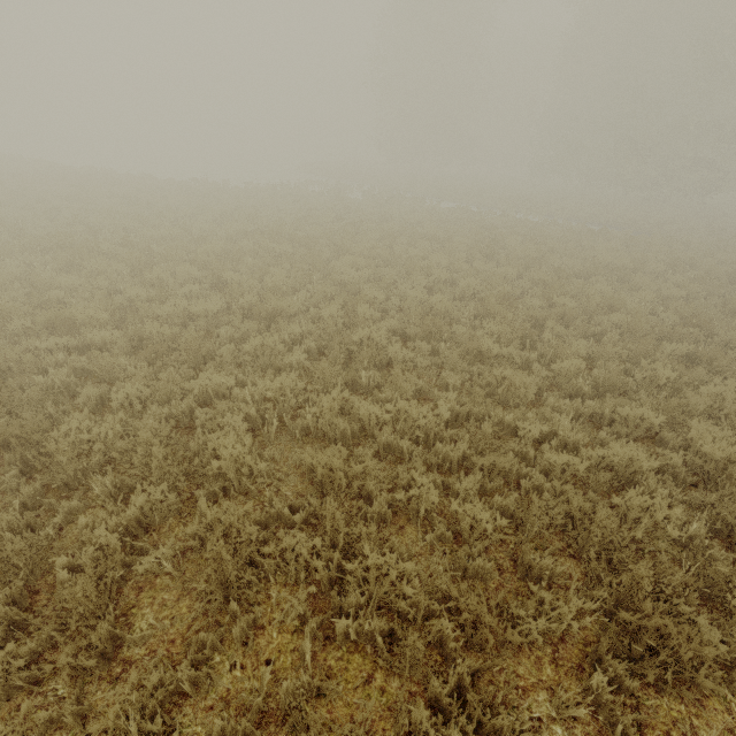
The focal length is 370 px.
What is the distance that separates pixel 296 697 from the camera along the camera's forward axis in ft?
9.05

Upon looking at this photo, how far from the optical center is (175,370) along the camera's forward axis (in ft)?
19.8

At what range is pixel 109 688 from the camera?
2787mm

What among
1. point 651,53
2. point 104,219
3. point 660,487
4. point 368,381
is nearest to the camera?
point 660,487

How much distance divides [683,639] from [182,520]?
4.61 m

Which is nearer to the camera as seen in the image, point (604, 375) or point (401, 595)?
point (401, 595)

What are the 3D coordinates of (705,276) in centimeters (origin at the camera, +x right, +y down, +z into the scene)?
(1078, -292, 1175)

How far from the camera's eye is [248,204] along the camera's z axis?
60.9 ft

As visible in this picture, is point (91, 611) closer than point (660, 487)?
Yes

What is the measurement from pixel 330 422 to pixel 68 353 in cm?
508

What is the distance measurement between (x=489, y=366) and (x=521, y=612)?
452cm

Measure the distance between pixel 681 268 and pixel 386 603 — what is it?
15460 millimetres

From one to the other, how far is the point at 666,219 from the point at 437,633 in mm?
30600

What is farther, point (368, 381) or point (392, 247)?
point (392, 247)

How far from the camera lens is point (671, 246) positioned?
56.4 feet

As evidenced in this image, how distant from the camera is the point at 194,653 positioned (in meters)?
3.00

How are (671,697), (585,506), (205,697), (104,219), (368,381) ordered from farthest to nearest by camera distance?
1. (104,219)
2. (368,381)
3. (585,506)
4. (671,697)
5. (205,697)

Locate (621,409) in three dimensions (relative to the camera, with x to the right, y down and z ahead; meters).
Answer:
(3.82, 0.63, 5.55)

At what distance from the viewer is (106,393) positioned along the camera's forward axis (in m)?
5.45

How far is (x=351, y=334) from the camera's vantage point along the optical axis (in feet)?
24.2

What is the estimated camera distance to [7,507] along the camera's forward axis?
380 centimetres
